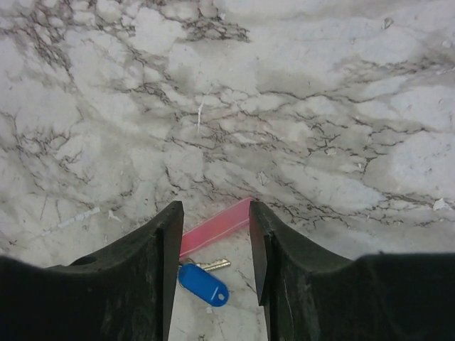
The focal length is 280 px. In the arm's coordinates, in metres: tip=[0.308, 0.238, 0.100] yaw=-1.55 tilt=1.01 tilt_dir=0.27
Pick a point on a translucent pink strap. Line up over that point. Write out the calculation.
Translucent pink strap: at (229, 220)
Going straight down, the gripper lands at: (256, 202)
Error right in the image ≈ -0.022 m
Error up in the image ≈ -0.016 m
Image right, in the arm's axes = (cos(yaw), sin(yaw)) = (cos(-1.55), sin(-1.55)) = (0.021, -1.000)
Image up, in the arm's axes = (-sin(yaw), cos(yaw)) = (1.000, 0.021)
Move = error right * image right + error up * image up = -0.022 * (0.021, -1.000) + (-0.016) * (1.000, 0.021) = (-0.016, 0.022) m
Goal = tip + move = (0.308, 0.238) + (-0.016, 0.022) = (0.292, 0.260) m
Length of the move = sqrt((-0.016)^2 + 0.022^2) = 0.027 m
Lined up already (within 0.02 m)? 0.027 >= 0.02, so no
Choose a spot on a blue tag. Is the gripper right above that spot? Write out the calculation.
Blue tag: at (195, 278)
Going straight down, the gripper lands at: (256, 202)
Error right in the image ≈ -0.054 m
Error up in the image ≈ -0.066 m
Image right, in the arm's axes = (cos(yaw), sin(yaw)) = (cos(-1.55), sin(-1.55)) = (0.021, -1.000)
Image up, in the arm's axes = (-sin(yaw), cos(yaw)) = (1.000, 0.021)
Move = error right * image right + error up * image up = -0.054 * (0.021, -1.000) + (-0.066) * (1.000, 0.021) = (-0.067, 0.053) m
Goal = tip + move = (0.308, 0.238) + (-0.067, 0.053) = (0.241, 0.291) m
Length of the move = sqrt((-0.067)^2 + 0.053^2) = 0.085 m
Lined up (within 0.02 m)? 0.085 >= 0.02, so no
